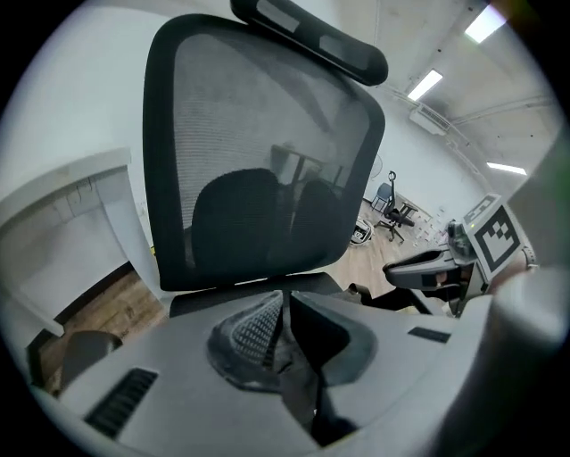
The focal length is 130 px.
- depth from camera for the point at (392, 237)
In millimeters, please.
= 2121
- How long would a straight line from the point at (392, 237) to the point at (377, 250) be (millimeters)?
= 904
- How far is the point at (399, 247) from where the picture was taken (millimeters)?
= 1922
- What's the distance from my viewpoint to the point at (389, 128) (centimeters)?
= 252.7
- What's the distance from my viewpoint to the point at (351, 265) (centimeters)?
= 120.9
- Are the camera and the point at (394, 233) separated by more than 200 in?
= no
